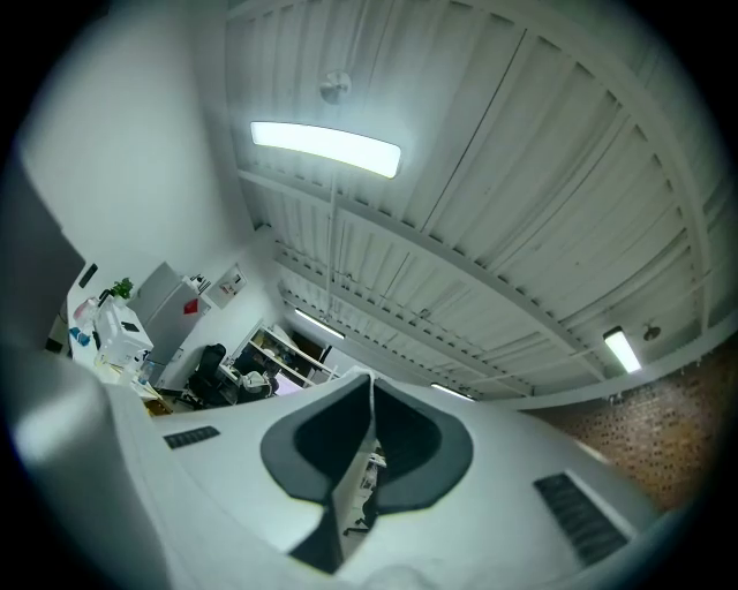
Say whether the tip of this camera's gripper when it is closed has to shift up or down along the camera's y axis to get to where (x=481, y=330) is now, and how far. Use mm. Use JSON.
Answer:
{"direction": "down", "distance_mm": 412}

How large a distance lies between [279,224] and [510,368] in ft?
13.807

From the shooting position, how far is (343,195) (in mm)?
1433

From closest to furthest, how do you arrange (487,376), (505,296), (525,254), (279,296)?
(525,254)
(505,296)
(487,376)
(279,296)

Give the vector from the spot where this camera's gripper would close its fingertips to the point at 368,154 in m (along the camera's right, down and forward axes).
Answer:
(-0.011, -0.751, 0.628)

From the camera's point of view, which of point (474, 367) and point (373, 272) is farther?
point (474, 367)

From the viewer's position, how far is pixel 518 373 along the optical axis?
7.050 feet

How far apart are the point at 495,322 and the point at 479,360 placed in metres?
1.133

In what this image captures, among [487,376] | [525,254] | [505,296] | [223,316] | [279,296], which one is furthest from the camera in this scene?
[279,296]

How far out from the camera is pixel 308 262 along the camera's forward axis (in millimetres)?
2584

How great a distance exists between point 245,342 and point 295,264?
207.5 centimetres

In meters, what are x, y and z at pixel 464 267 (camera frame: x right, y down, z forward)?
(0.742, -0.207, 1.292)

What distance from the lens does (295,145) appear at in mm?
807

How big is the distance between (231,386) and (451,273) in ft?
13.032

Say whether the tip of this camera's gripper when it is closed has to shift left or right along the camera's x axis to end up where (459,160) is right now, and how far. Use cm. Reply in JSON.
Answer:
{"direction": "right", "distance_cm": 56.7}

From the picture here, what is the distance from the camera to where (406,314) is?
2454 millimetres

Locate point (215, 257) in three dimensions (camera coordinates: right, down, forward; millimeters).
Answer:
(-1992, -459, 1734)

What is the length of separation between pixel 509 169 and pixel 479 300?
124.8cm

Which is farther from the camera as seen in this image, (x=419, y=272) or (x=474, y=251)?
(x=419, y=272)

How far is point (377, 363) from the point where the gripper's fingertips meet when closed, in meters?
4.281

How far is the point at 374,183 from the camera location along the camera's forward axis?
4.133ft

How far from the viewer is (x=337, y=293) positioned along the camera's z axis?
2613 mm

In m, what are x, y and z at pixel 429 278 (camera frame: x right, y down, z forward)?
(0.604, -0.161, 1.762)

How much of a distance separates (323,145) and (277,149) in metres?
1.040

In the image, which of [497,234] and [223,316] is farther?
[223,316]

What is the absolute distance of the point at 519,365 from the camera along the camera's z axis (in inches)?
83.61

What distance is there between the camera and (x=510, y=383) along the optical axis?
2.429m
